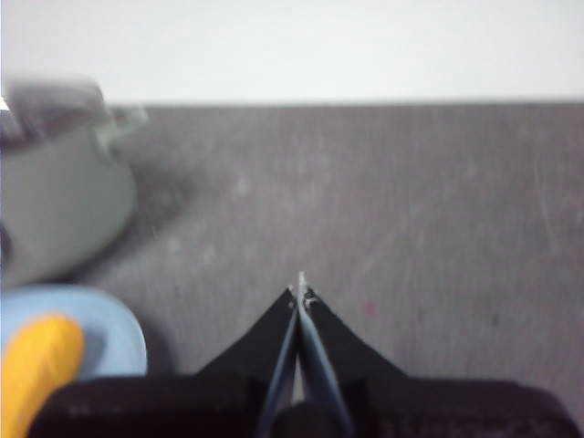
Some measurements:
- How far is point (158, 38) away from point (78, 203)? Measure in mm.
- approx. 520 mm
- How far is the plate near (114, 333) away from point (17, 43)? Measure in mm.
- approx. 765 mm
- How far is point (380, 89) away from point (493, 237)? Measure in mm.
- approx. 427 mm
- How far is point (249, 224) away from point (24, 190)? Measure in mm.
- approx. 198 mm
